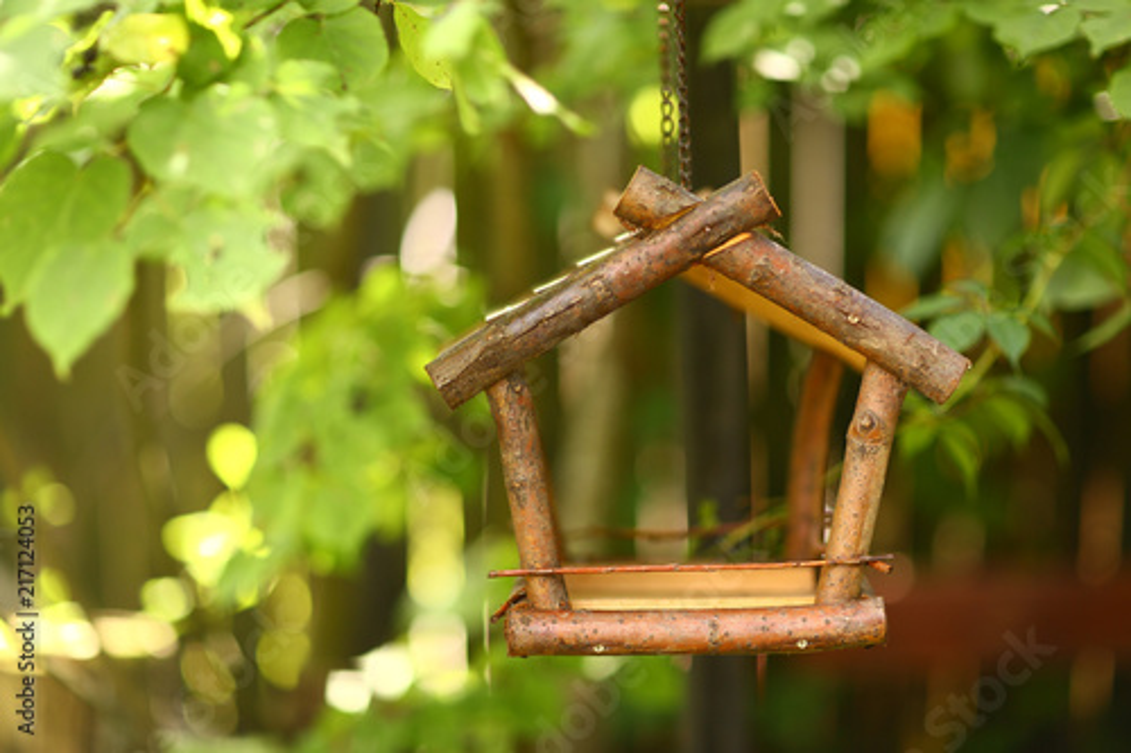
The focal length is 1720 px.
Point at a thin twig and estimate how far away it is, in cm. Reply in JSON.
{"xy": [704, 568], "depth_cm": 83.3}
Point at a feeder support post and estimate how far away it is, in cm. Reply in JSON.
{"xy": [528, 487], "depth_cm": 88.5}
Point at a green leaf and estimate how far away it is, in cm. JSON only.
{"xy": [206, 141], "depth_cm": 89.4}
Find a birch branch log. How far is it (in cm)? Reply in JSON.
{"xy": [598, 290], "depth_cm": 86.5}
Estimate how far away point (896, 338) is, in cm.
86.4
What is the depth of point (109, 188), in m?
0.942
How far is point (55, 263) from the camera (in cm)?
93.6
